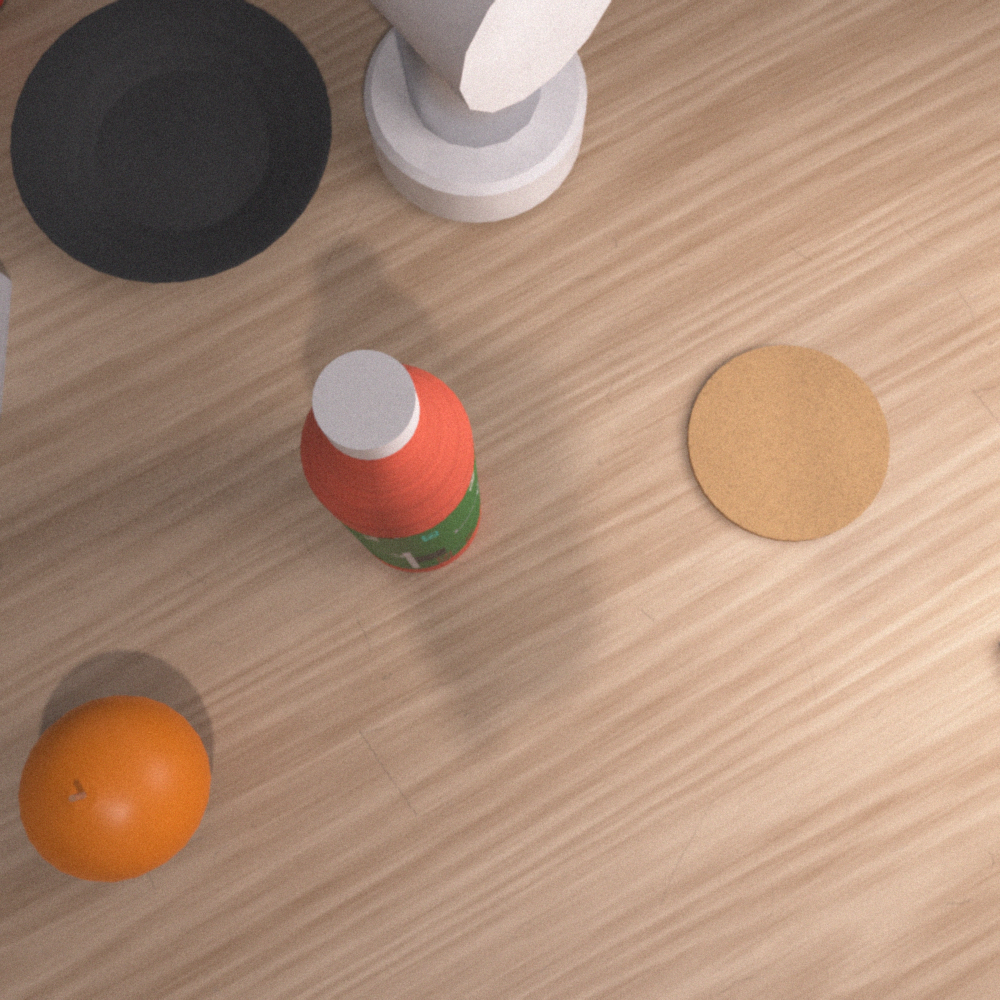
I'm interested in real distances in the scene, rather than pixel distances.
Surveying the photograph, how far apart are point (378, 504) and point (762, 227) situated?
0.277m

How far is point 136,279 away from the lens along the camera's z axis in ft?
1.538

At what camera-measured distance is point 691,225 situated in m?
0.494

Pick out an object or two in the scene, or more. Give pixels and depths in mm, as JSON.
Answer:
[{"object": "bottle", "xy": [393, 460], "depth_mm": 307}, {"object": "plate", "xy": [170, 137], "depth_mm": 500}]

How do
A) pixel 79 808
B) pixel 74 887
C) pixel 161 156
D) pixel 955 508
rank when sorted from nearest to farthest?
1. pixel 79 808
2. pixel 74 887
3. pixel 955 508
4. pixel 161 156

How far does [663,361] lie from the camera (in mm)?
481

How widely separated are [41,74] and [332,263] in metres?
0.170

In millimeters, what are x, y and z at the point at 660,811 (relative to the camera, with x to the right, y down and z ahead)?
(72, 139, 443)

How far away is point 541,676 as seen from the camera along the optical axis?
1.490 ft

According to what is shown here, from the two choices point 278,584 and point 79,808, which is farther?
point 278,584

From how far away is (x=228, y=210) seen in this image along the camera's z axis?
19.38 inches

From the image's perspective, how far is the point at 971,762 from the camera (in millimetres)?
446

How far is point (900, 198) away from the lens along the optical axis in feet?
1.629

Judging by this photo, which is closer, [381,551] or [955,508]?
[381,551]

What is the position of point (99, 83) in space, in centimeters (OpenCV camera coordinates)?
(-20.1, -21.0, 50.0)

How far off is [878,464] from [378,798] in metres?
0.278

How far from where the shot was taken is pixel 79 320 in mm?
486

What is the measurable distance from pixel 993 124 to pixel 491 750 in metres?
0.400
